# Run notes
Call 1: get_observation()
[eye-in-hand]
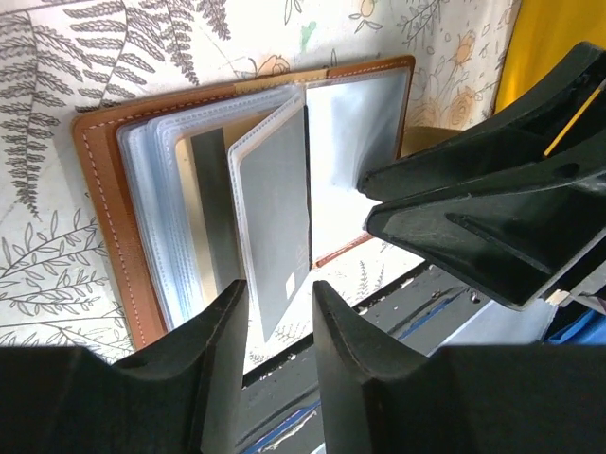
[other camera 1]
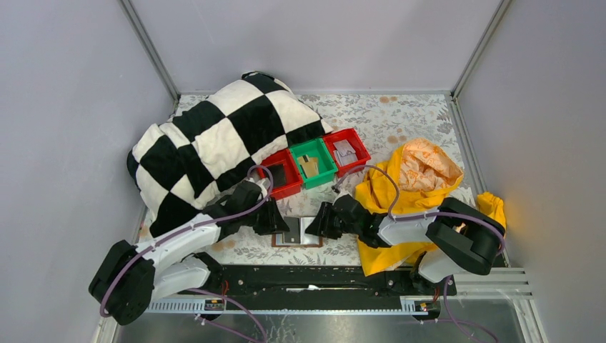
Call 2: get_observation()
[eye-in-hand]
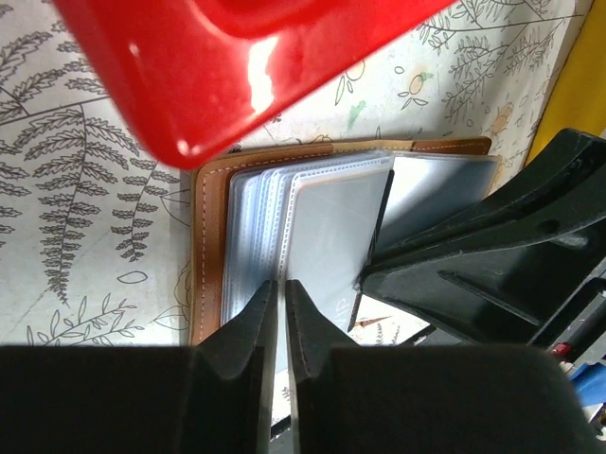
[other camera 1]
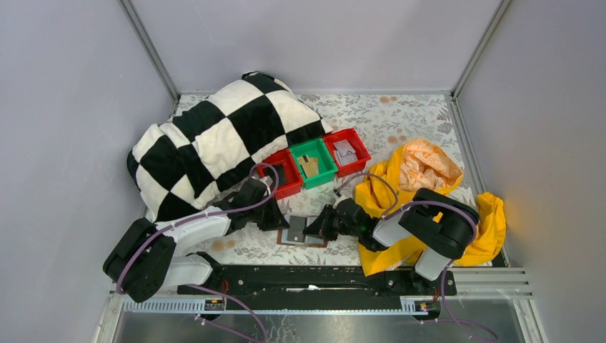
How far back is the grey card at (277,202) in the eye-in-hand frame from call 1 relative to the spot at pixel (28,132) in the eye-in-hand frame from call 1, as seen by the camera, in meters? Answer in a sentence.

With the spot at pixel (28,132) in the eye-in-hand frame from call 1 set to zero depth, the grey card at (277,202) in the eye-in-hand frame from call 1 sits at 0.063 m.

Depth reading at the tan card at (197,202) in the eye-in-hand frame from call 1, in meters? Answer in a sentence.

The depth of the tan card at (197,202) in the eye-in-hand frame from call 1 is 0.152 m.

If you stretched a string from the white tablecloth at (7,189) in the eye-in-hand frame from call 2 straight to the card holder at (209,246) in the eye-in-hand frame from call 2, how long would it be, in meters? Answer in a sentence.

The distance separating the white tablecloth at (7,189) in the eye-in-hand frame from call 2 and the card holder at (209,246) in the eye-in-hand frame from call 2 is roughly 0.059 m.

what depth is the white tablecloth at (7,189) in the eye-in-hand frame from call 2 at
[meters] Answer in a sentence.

The depth of the white tablecloth at (7,189) in the eye-in-hand frame from call 2 is 0.094 m.

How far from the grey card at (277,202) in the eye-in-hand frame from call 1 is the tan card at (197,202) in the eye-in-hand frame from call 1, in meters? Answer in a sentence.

As the crow flies, the tan card at (197,202) in the eye-in-hand frame from call 1 to the grey card at (277,202) in the eye-in-hand frame from call 1 is 0.038 m.

